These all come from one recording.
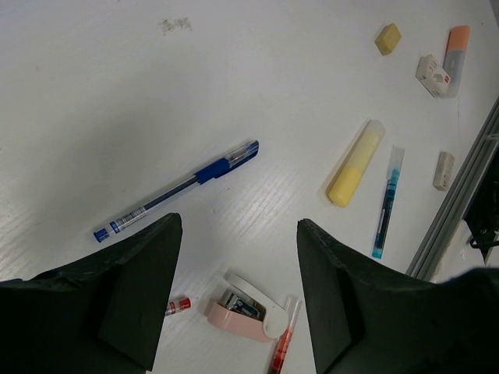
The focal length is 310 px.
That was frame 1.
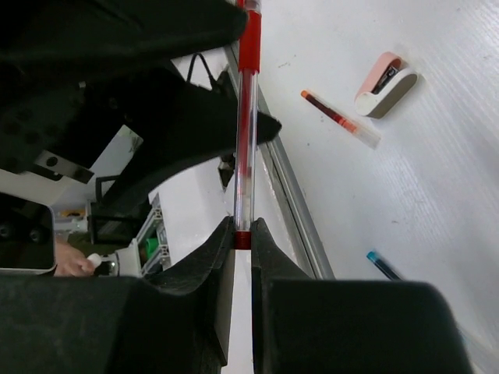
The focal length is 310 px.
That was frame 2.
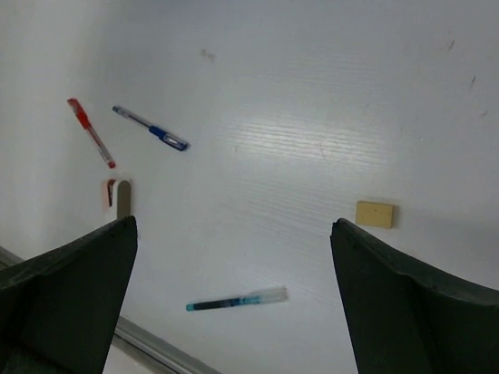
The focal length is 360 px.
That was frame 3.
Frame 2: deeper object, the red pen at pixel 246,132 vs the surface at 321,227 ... the surface at 321,227
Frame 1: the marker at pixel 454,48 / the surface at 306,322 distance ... 17.4in
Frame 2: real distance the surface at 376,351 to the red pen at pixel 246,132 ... 4.5in
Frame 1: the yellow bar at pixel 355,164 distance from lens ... 12.9in
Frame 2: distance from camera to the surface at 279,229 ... 18.6in
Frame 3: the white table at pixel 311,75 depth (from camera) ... 14.4in
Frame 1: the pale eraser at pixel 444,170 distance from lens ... 16.9in
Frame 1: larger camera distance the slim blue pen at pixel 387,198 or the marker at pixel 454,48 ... the marker
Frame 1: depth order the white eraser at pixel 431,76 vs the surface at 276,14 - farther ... the white eraser at pixel 431,76
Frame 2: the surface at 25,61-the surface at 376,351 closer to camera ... the surface at 376,351
